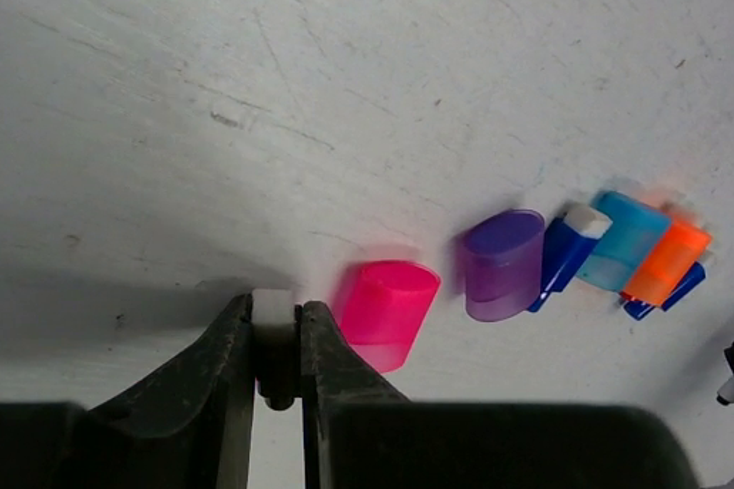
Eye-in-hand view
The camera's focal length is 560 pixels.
The fingertips would draw level with the purple cap near x=505, y=263 after a forward move of 0.019 m.
Of the orange cap near x=664, y=263 and the magenta cap near x=386, y=312, the one closer to the gripper's fingertips is the magenta cap.
Measured against the claw, the purple cap near x=505, y=263 lies right.
